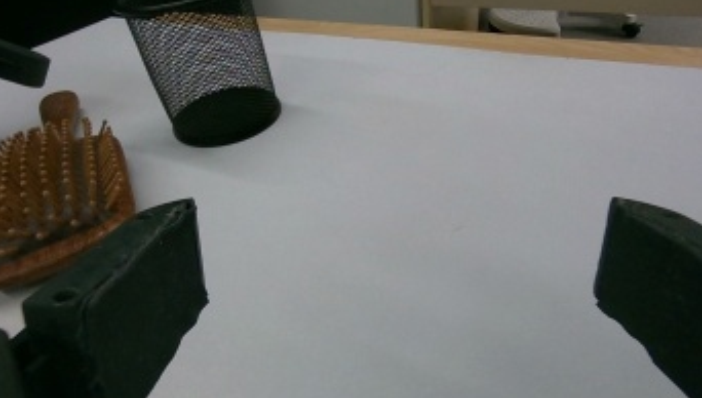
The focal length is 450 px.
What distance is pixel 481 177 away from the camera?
0.249 m

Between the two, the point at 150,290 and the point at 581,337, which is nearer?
the point at 150,290

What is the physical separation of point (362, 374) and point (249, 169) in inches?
6.35

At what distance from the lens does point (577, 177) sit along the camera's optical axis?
0.780 ft

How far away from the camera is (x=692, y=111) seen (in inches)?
10.72

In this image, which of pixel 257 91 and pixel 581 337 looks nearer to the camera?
pixel 581 337

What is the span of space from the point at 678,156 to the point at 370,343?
0.201 meters

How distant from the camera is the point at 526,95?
315 millimetres

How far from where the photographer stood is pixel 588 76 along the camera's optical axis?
32.4 centimetres

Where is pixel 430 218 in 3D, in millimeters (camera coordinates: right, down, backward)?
(41, 10, -228)

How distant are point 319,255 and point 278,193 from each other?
6.0cm

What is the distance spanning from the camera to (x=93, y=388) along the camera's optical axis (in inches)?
2.48

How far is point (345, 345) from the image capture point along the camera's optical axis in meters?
0.178

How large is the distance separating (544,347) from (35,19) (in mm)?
1587

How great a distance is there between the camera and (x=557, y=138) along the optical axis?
26.8 centimetres

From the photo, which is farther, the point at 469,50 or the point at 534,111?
the point at 469,50

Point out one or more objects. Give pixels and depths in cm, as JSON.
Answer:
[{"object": "brush", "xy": [44, 197], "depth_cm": 23.8}, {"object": "cup", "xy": [202, 56], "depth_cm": 28.1}]

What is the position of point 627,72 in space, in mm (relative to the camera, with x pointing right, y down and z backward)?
(205, -94, -322)
